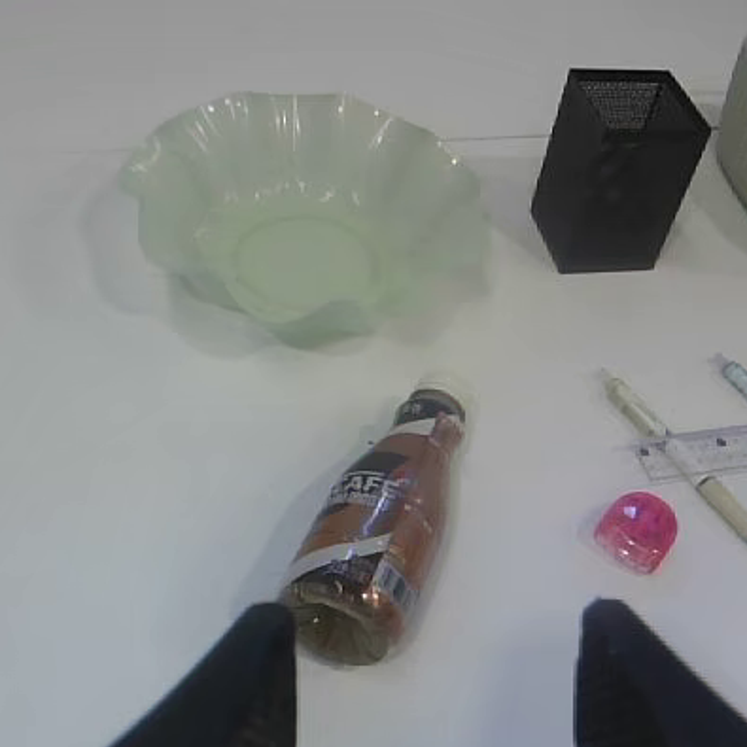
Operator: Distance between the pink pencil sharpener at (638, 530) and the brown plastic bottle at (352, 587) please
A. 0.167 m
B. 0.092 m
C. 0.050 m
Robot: A. 0.167 m
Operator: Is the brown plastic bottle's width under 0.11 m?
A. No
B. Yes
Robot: B. Yes
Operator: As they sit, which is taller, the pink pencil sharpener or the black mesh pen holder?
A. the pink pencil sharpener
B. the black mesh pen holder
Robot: B. the black mesh pen holder
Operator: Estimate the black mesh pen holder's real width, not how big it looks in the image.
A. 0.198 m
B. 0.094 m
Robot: B. 0.094 m
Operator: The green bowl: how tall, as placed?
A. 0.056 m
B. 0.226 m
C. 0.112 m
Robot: A. 0.056 m
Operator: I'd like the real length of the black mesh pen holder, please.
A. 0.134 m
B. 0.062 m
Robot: A. 0.134 m
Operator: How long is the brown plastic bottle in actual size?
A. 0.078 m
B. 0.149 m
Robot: B. 0.149 m
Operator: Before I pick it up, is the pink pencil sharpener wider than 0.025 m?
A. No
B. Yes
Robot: B. Yes
